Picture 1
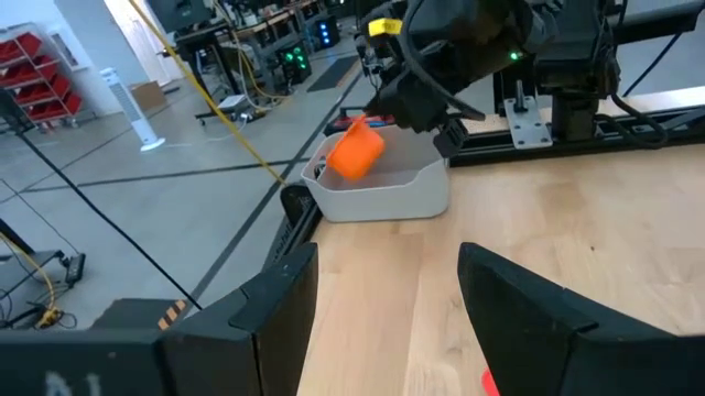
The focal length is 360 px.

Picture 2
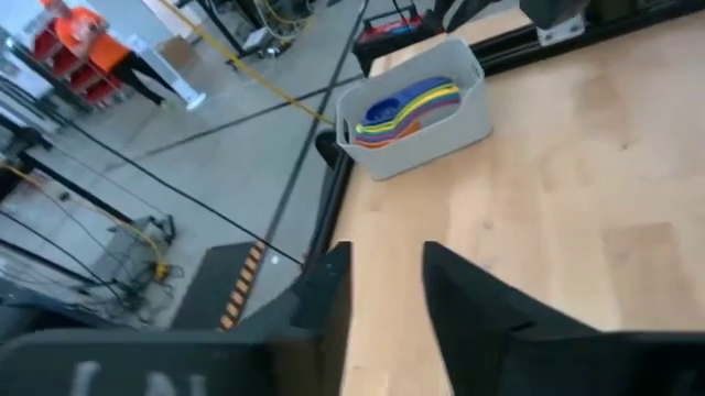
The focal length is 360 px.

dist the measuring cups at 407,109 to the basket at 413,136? Looks like 4.0 cm.
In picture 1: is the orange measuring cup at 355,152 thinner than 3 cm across No.
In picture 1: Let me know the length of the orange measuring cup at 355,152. That's around 8.4 cm.
